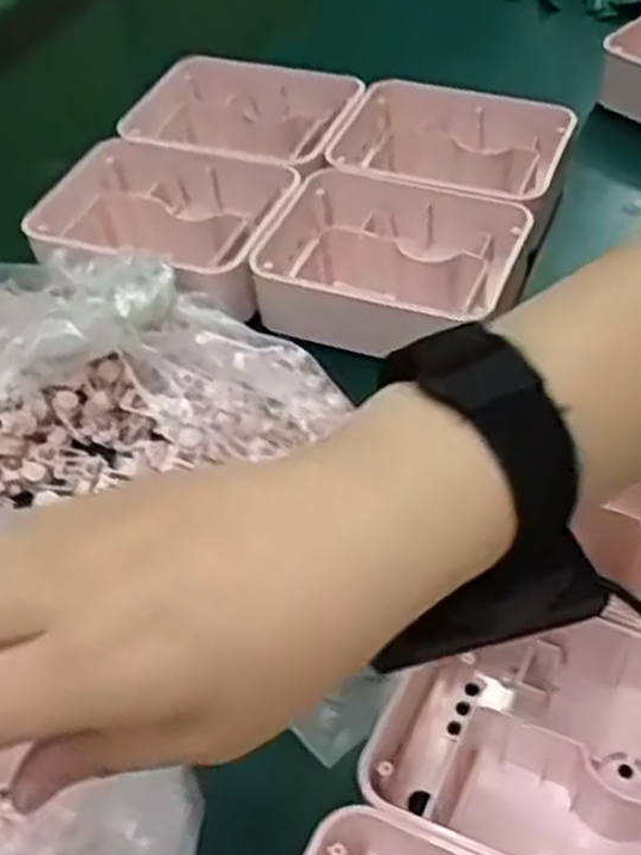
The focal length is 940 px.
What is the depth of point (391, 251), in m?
0.48
